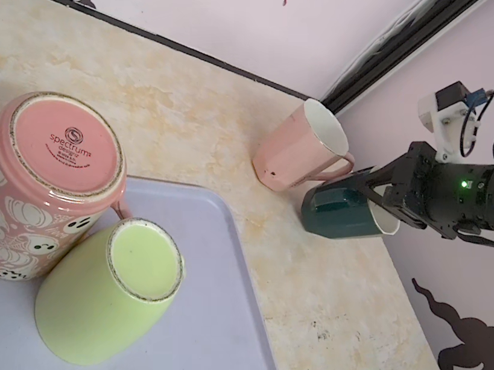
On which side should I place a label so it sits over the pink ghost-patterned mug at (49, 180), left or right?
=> left
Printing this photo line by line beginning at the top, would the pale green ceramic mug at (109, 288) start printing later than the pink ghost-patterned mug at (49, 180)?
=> yes
